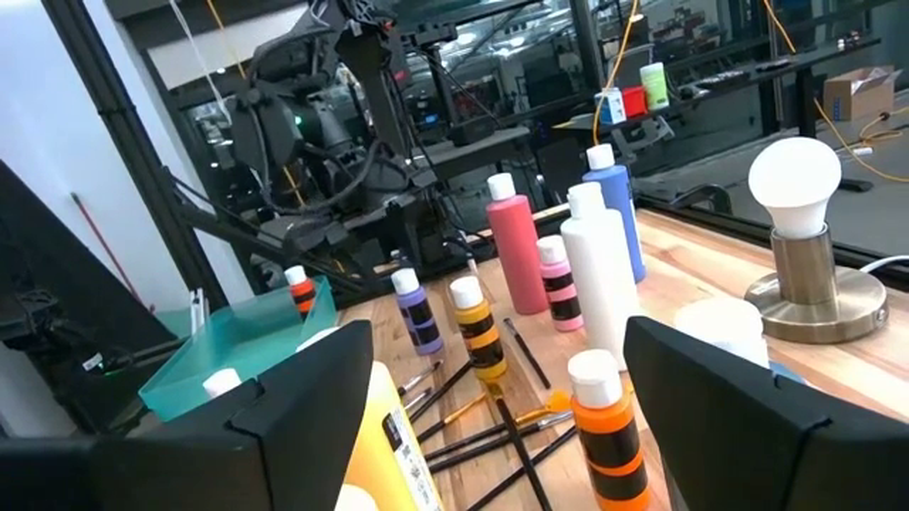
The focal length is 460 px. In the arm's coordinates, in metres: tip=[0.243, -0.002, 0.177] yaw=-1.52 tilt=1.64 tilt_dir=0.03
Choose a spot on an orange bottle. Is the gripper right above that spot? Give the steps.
Orange bottle: at (601, 399)
Spot straight below the gripper: below the image
Error right in the image: about 0.031 m
Error up in the image: about 0.117 m
Image right, in the arm's axes = (cos(yaw), sin(yaw)) = (cos(-1.52), sin(-1.52)) = (0.051, -0.999)
Image up, in the arm's axes = (-sin(yaw), cos(yaw)) = (0.999, 0.051)
Move = error right * image right + error up * image up = 0.031 * (0.051, -0.999) + 0.117 * (0.999, 0.051) = (0.118, -0.025) m
Target = tip + move = (0.243, -0.002) + (0.118, -0.025) = (0.361, -0.027) m
Length of the move = sqrt(0.118^2 + (-0.025)^2) = 0.121 m
Lined up (within 0.02 m)? 0.121 >= 0.02, so no
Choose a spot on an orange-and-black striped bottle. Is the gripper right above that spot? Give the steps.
Orange-and-black striped bottle: at (472, 305)
Spot straight below the gripper: below the image
Error right in the image: about -0.039 m
Error up in the image: about 0.286 m
Image right, in the arm's axes = (cos(yaw), sin(yaw)) = (cos(-1.52), sin(-1.52)) = (0.051, -0.999)
Image up, in the arm's axes = (-sin(yaw), cos(yaw)) = (0.999, 0.051)
Move = error right * image right + error up * image up = -0.039 * (0.051, -0.999) + 0.286 * (0.999, 0.051) = (0.284, 0.054) m
Target = tip + move = (0.243, -0.002) + (0.284, 0.054) = (0.527, 0.052) m
Length of the move = sqrt(0.284^2 + 0.054^2) = 0.289 m
Lined up (within 0.02 m)? 0.289 >= 0.02, so no
